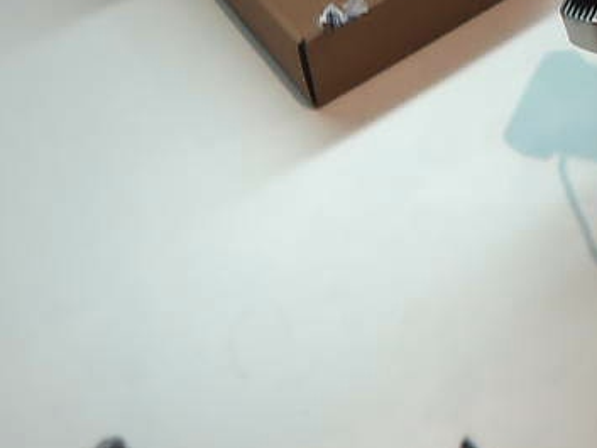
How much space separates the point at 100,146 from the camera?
483mm

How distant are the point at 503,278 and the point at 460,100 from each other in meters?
0.118

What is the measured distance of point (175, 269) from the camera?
437mm

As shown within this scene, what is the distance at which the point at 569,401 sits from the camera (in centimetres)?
37.3

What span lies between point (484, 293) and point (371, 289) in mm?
60

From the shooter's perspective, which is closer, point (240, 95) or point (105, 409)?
point (105, 409)

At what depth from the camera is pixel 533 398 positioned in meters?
0.376

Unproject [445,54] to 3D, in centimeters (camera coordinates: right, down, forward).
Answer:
(9.3, -10.8, 47.7)

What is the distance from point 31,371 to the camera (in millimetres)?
423

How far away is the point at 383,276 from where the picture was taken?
0.416 metres

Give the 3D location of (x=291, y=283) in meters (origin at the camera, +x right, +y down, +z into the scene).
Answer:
(-0.003, 0.032, 0.423)

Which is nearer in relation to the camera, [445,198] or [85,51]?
[445,198]

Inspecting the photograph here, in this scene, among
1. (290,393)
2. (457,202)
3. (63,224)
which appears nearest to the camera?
(290,393)

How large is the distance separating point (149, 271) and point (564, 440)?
0.234 metres

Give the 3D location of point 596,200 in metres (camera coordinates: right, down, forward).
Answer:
(0.166, -0.013, 0.417)

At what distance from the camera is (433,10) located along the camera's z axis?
1.501 feet

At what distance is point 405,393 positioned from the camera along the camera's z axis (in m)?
0.387

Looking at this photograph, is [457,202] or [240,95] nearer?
[457,202]

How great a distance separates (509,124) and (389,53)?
0.282ft

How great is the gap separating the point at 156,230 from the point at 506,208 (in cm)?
20.0

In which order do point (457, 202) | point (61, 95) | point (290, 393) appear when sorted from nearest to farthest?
1. point (290, 393)
2. point (457, 202)
3. point (61, 95)

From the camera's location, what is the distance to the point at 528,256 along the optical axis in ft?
1.340

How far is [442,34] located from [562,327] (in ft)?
0.667
